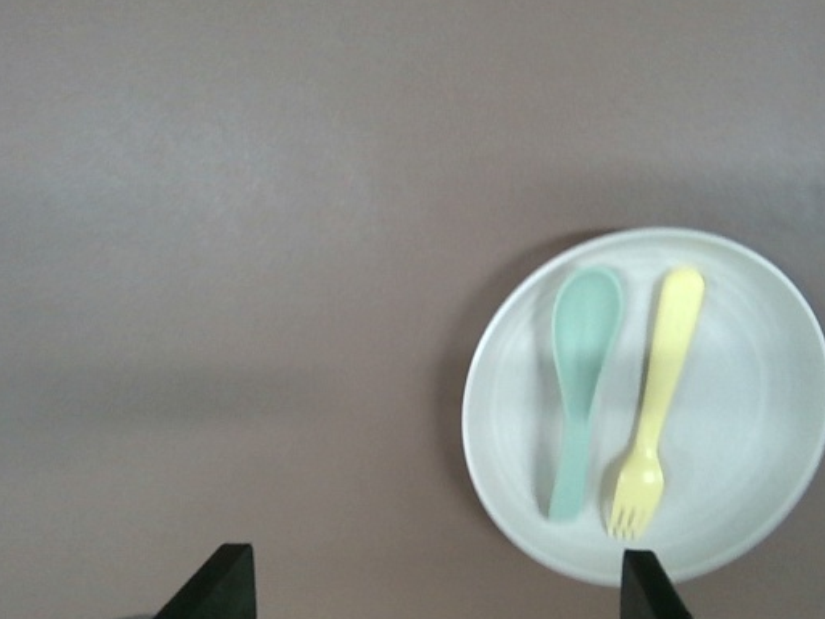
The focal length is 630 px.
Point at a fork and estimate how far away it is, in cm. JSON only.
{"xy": [661, 389], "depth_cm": 34.6}
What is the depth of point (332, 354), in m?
0.339
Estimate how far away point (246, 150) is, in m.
0.312
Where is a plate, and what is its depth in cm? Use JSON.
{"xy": [747, 405], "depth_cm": 35.6}
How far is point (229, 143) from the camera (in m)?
0.311
